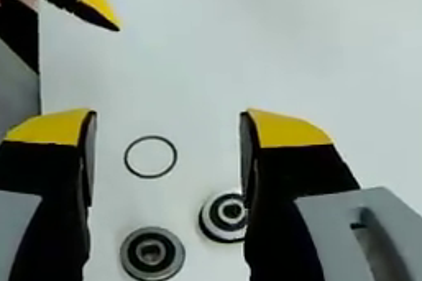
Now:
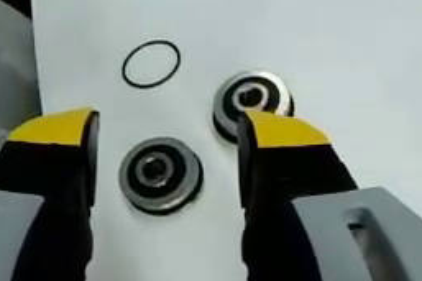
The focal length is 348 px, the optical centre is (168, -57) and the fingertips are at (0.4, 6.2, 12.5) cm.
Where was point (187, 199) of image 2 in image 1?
[174, 276]
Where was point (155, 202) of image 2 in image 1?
[149, 275]
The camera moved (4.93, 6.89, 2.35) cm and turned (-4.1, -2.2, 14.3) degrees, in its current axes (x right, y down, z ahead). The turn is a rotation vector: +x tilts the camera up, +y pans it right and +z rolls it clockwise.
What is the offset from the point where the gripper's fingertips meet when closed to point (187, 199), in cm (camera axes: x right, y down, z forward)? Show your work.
Same point in image 1: (174, 276)
Lens distortion: too large to triangulate
Estimated depth ≈ 13.5 cm
Right of the camera ≈ 0.9 cm
Down from the camera ≈ 12.3 cm
Offset = (right, down, depth) − fingertips = (0.9, 12.3, 13.5) − (0.4, 6.2, 12.5) = (0.5, 6.1, 1.0) cm
Between the fingers? no
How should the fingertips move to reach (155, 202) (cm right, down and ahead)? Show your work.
Same point in image 1: (149, 275)
Lens distortion: too large to triangulate
Estimated depth ≈ 13.2 cm
Right of the camera ≈ -0.6 cm
Down from the camera ≈ 12.3 cm
Offset = (right, down, depth) − fingertips = (-0.6, 12.3, 13.2) − (0.4, 6.2, 12.5) = (-1.0, 6.1, 0.7) cm
Between the fingers? no
